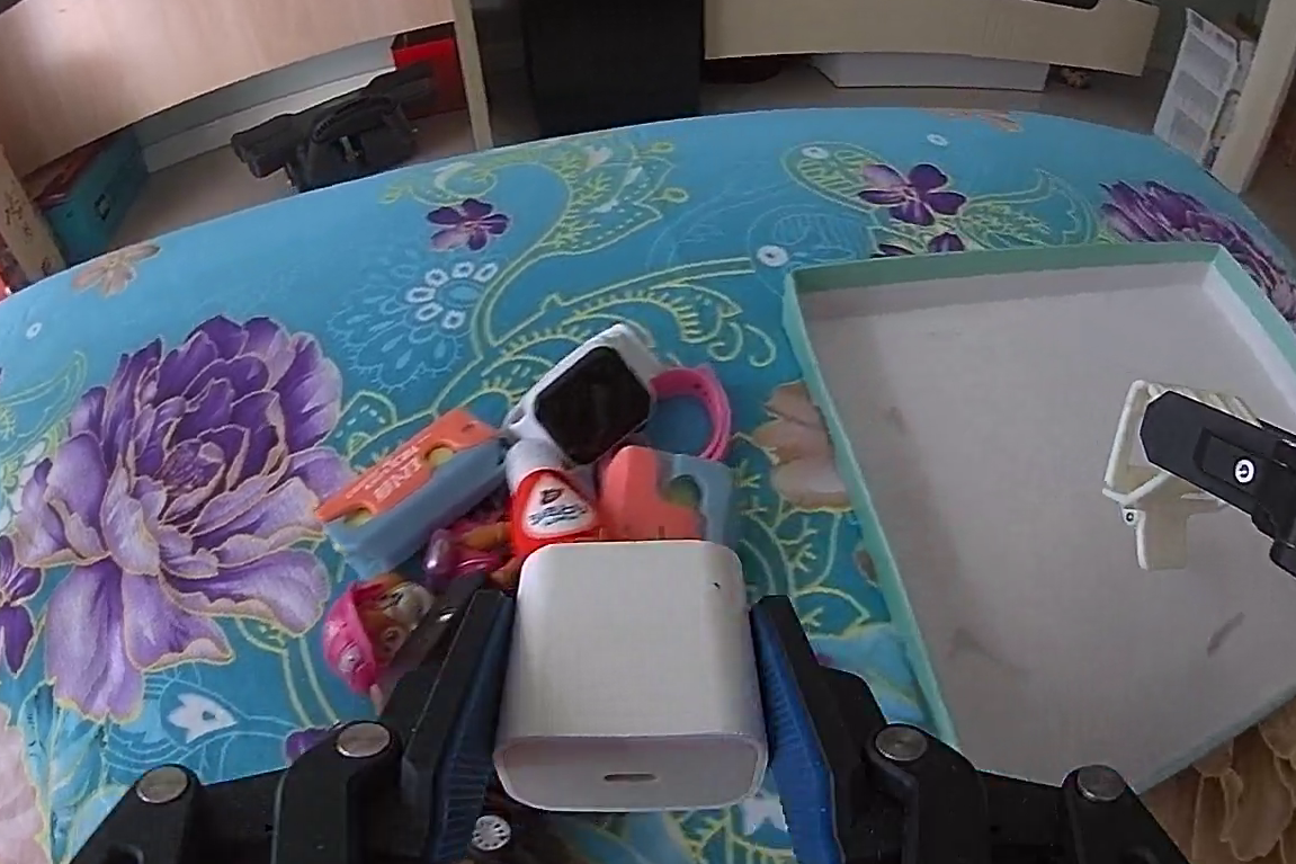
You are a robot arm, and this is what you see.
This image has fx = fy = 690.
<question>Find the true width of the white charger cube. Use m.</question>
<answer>Probably around 0.039 m.</answer>
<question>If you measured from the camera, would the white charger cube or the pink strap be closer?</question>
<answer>The white charger cube is closer.</answer>
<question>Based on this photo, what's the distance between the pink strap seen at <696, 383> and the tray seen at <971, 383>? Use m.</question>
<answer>Roughly 0.119 m in a straight line.</answer>
